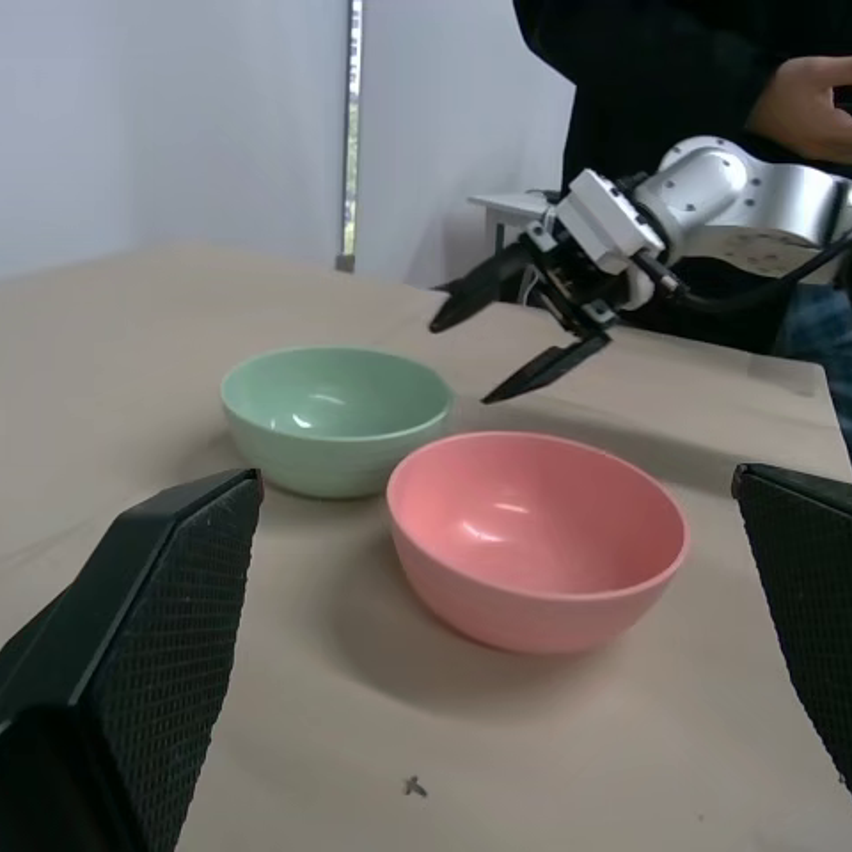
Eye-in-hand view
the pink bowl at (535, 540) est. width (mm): 122
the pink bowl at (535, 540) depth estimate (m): 0.357
